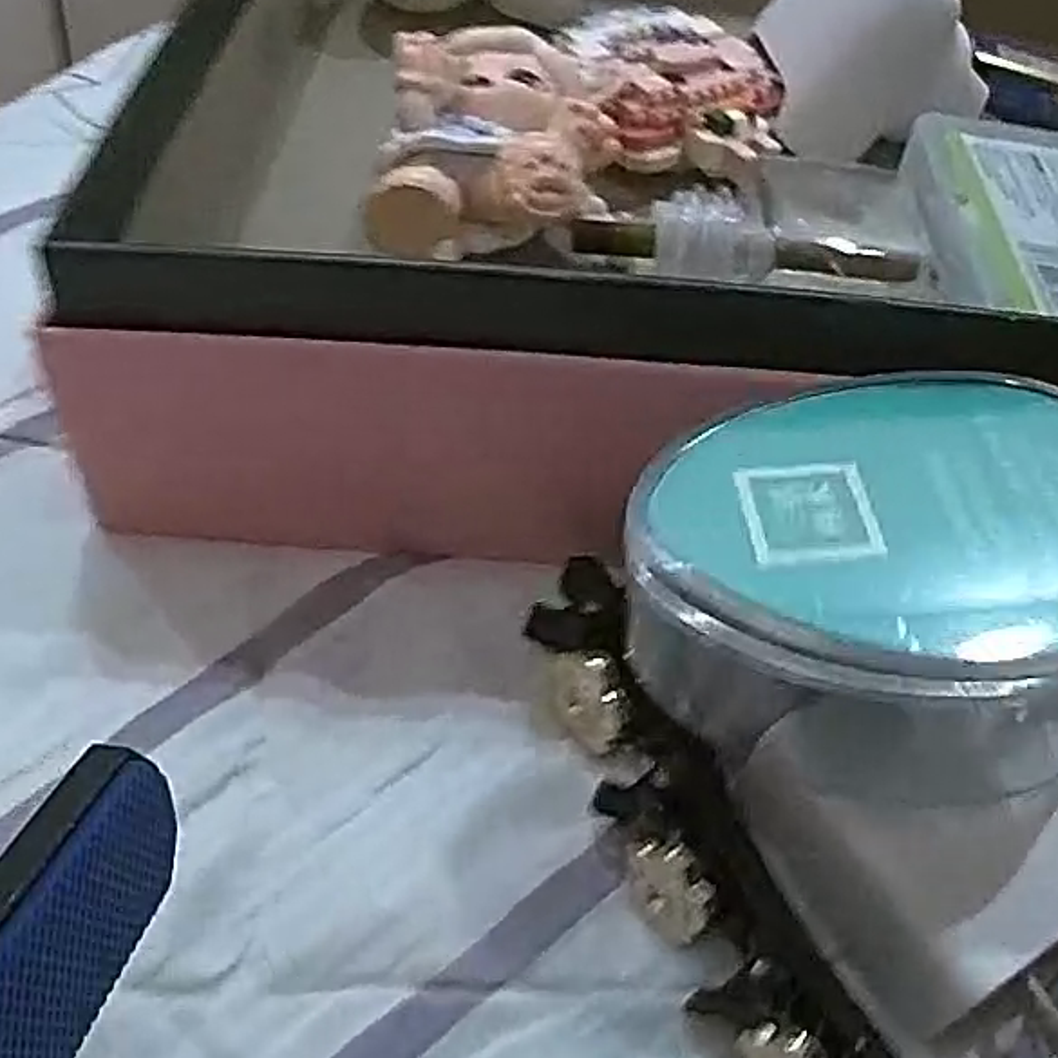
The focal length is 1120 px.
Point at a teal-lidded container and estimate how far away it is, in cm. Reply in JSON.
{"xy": [937, 577], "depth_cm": 12.4}
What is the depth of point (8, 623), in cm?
15.7
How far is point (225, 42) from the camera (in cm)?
21.3
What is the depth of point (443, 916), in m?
0.138
